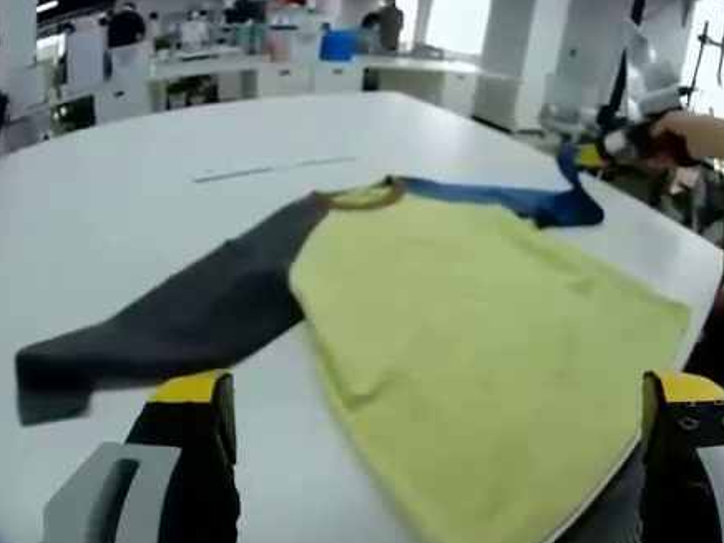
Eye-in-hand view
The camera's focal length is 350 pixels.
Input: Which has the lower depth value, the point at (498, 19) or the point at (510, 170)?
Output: The point at (510, 170)
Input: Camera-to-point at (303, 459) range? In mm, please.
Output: 191 mm
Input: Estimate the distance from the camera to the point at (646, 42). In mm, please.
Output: 561 mm
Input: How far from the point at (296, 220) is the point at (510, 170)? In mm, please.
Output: 425 mm
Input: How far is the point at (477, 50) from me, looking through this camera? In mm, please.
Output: 4091 mm
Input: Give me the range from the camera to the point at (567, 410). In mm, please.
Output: 208 mm
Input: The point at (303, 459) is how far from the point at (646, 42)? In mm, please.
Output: 1132 mm
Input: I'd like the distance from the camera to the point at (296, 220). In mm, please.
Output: 403 mm
